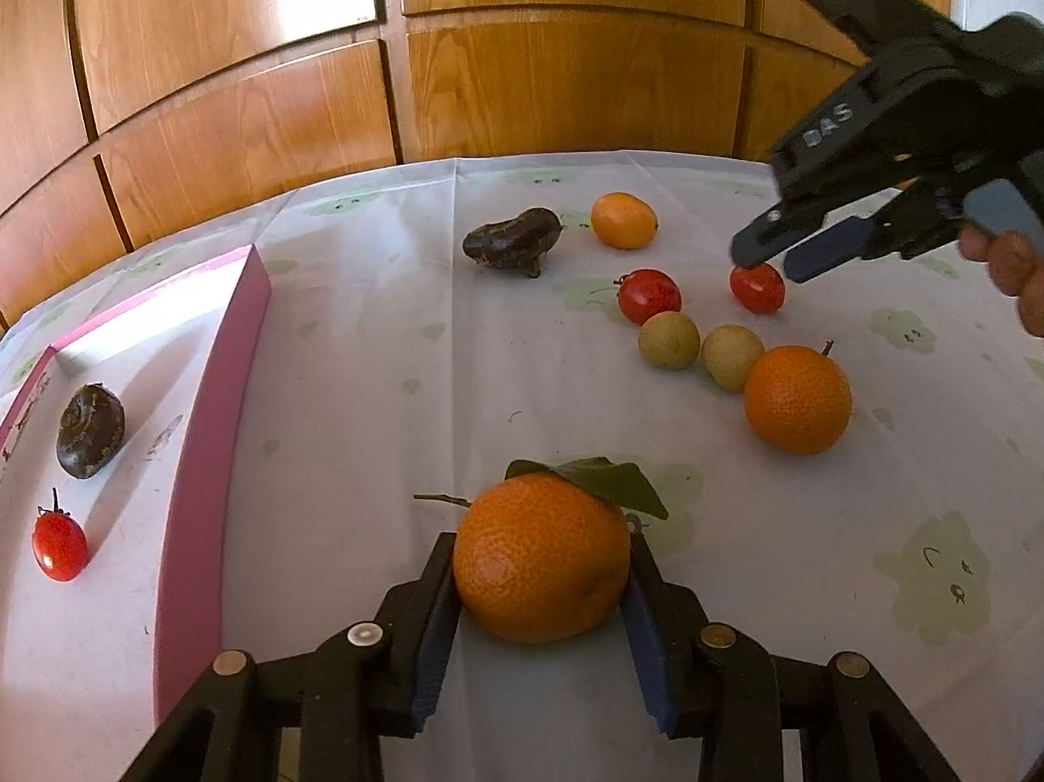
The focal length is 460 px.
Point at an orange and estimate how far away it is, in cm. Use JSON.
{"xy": [540, 548], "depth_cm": 8.8}
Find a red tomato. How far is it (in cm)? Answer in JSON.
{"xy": [645, 293], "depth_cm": 18.9}
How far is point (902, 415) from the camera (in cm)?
16.2
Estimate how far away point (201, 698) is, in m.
0.049
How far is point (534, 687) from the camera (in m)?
0.098
